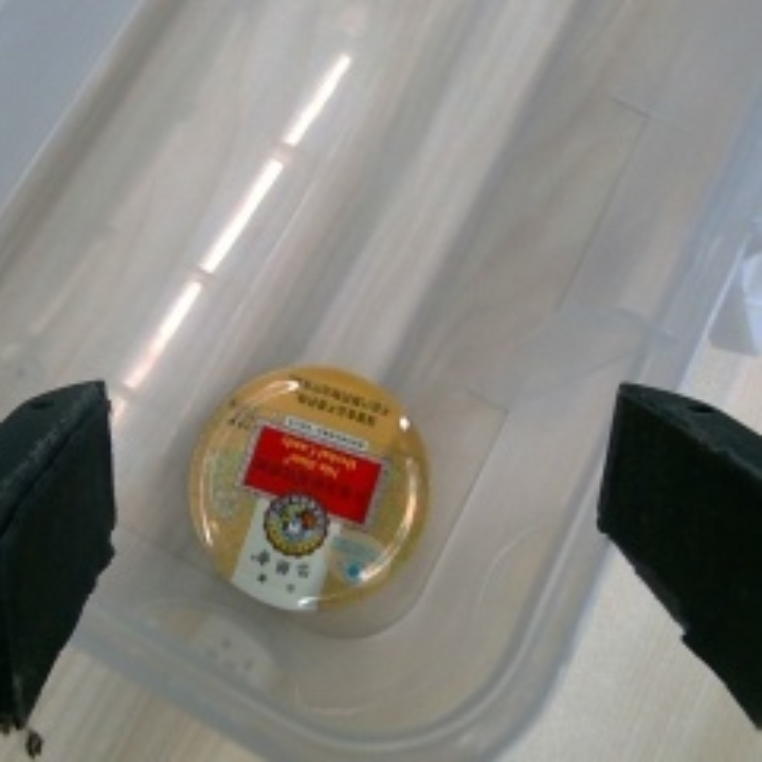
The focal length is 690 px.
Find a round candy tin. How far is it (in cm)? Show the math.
Position in the image: (309, 471)
Endpoints: (309, 369), (309, 608)
Size in pixels = 608 - 369 = 239 px
True size ≈ 6.7 cm
Depth = focal length · true size / size in pixels = 690 · 6.7 / 239 = 19.3 cm
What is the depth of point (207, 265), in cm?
24.0
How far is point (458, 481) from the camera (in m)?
0.224
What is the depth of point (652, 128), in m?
0.250
